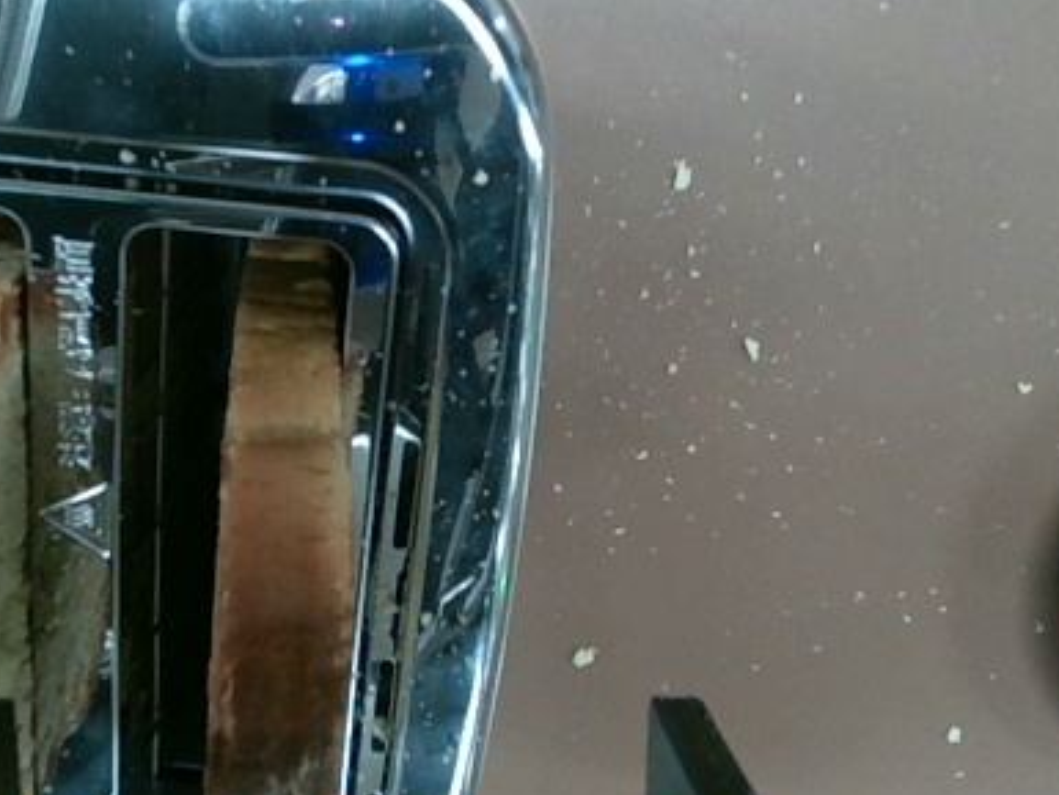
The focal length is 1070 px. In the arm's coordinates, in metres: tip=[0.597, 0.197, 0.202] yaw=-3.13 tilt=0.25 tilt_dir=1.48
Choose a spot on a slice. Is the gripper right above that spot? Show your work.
Slice: at (281, 595)
Going straight down, the gripper lands at: (338, 720)
Offset right in the picture ≈ -0.006 m
Offset up in the picture ≈ 0.033 m
Picture right, in the arm's axes = (cos(yaw), sin(yaw)) = (cos(-3.13), sin(-3.13)) = (-1.000, -0.012)
Picture up, in the arm's axes = (-sin(yaw), cos(yaw)) = (0.012, -1.000)
Move = offset right × picture right + offset up × picture up = -0.006 × (-1.000, -0.012) + 0.033 × (0.012, -1.000) = (0.006, -0.033) m
Target = tip + move = (0.597, 0.197) + (0.006, -0.033) = (0.603, 0.164) m
Distance to move = √(0.006² + (-0.033)²) = 0.034 m
Lined up (within 0.02 m)? 0.034 ≥ 0.02, so no
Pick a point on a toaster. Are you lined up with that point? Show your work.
Toaster: at (149, 50)
Going straight down, the gripper lands at: (338, 720)
Offset right in the picture ≈ -0.026 m
Offset up in the picture ≈ 0.099 m
Picture right, in the arm's axes = (cos(yaw), sin(yaw)) = (cos(-3.13), sin(-3.13)) = (-1.000, -0.012)
Picture up, in the arm's axes = (-sin(yaw), cos(yaw)) = (0.012, -1.000)
Move = offset right × picture right + offset up × picture up = -0.026 × (-1.000, -0.012) + 0.099 × (0.012, -1.000) = (0.027, -0.099) m
Target = tip + move = (0.597, 0.197) + (0.027, -0.099) = (0.624, 0.098) m
Distance to move = √(0.027² + (-0.099)²) = 0.103 m
Lined up (within 0.02 m)? 0.103 ≥ 0.02, so no
